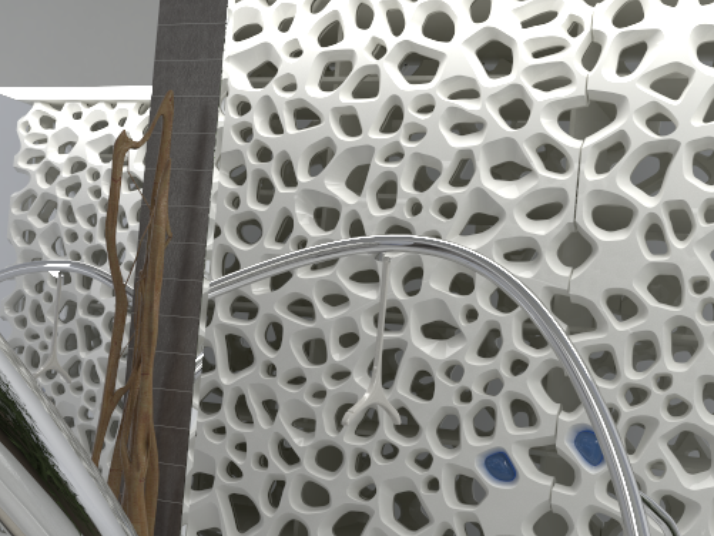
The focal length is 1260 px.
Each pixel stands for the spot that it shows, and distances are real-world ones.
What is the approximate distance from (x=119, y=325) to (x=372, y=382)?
1.59 m

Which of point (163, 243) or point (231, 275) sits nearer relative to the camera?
point (163, 243)

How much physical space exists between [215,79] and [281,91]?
2.50 metres

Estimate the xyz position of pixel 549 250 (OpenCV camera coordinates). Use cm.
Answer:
(70, -6, 473)

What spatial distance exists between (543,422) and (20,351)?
236 cm

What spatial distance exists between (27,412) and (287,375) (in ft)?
14.8

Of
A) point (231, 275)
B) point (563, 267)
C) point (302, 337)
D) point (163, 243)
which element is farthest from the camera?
point (302, 337)

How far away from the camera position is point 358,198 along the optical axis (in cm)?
504

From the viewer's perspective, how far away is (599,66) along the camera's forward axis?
4.72 m

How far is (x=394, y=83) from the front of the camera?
16.4 feet

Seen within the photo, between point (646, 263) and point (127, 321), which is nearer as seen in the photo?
point (127, 321)

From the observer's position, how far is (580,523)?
4597mm

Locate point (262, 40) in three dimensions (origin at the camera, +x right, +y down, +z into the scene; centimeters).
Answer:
(-39, -93, 522)

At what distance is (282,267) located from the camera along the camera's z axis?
14.3 feet

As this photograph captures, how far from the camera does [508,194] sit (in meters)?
4.80

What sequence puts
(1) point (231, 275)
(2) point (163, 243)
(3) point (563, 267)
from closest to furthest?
(2) point (163, 243), (1) point (231, 275), (3) point (563, 267)

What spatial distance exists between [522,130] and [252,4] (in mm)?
1273

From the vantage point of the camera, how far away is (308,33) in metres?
5.15

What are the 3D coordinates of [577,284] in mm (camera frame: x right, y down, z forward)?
(799, 62, 4670)

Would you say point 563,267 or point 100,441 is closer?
point 100,441

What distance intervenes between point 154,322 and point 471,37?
8.40 feet

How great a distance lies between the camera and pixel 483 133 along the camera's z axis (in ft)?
16.0

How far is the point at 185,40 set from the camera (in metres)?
2.76
